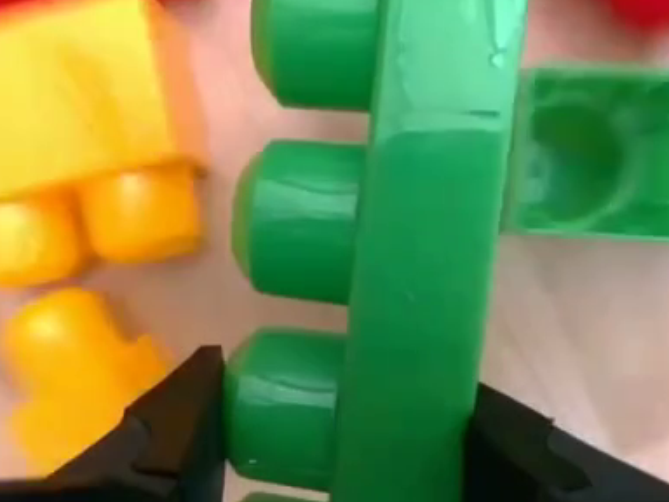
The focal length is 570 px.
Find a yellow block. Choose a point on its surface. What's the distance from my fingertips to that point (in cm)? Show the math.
Where the fingertips would meet: pixel (333, 368), depth ≈ 10.9 cm
Yellow block: pixel (46, 103), depth ≈ 12.6 cm
Ahead = object depth − fingertip depth = 12.6 − 10.9 = 1.7 cm
Right of the fingertips ≈ -6.3 cm
Down from the fingertips ≈ -5.6 cm
Straight-line distance = √(ahead² + right² + down²) = √(1.7² + (-6.3)² + (-5.6)²) = 8.6 cm
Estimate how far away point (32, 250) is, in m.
0.14
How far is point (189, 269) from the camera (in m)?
0.16
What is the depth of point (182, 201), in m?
0.13
